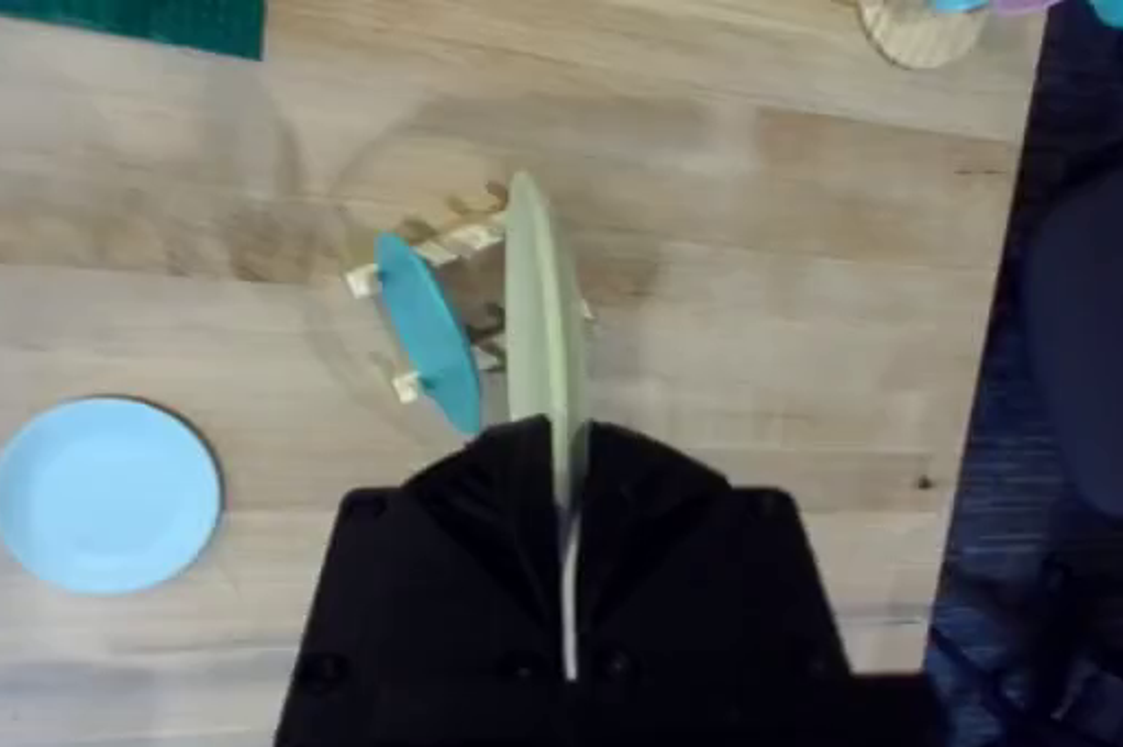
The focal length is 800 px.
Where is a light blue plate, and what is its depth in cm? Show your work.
Position in the image: (106, 482)
Opposite edges: (106, 398), (106, 592)
Size in the image = 592 - 398 = 194 px
Real size ≈ 11.2 cm
Depth = focal length * real size / size in the image = 800 * 11.2 / 194 = 46.2 cm
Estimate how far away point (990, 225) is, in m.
0.572
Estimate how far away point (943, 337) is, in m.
0.580
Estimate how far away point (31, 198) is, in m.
0.417
